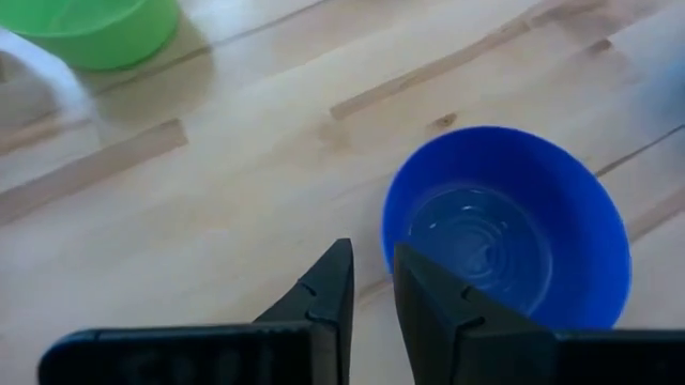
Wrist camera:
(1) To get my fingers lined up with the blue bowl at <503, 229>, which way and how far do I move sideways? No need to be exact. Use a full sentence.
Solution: For the fingers to line up with the blue bowl at <503, 229>, the hand should shift 3 inches to the right.
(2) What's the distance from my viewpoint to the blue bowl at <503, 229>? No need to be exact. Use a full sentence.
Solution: Measured from the camera, the blue bowl at <503, 229> is 8 inches away.
